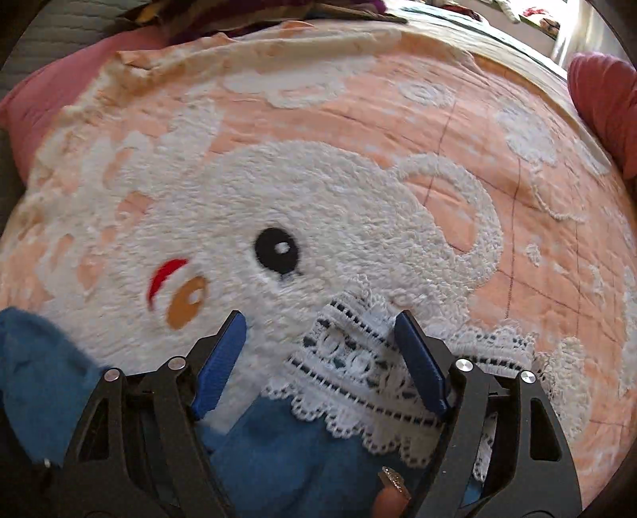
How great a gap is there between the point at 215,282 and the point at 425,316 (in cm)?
11.9

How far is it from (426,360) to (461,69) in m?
0.384

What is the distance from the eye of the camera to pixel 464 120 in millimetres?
186

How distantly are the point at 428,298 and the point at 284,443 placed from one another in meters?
0.104

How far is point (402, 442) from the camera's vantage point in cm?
8.4

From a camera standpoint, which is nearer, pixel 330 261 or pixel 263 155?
pixel 330 261

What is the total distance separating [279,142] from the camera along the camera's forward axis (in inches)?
7.06

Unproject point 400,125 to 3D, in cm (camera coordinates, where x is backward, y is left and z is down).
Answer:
(-18.1, -7.1, -11.0)

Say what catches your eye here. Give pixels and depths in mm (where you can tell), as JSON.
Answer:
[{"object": "white bear", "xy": [318, 179], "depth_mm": 159}, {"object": "pink pillow", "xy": [40, 104]}, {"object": "white lace hem", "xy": [358, 366]}]

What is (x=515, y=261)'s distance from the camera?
127mm

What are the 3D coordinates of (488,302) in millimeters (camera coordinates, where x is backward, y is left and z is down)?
(-119, -102, 29)

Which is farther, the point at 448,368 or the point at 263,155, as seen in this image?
the point at 263,155

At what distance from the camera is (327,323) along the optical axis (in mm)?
116

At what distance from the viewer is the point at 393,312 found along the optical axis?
0.397 feet

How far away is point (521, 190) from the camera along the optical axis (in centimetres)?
15.0

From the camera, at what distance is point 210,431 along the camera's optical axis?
92mm

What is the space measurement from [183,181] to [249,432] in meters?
0.182

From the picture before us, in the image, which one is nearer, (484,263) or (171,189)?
(484,263)
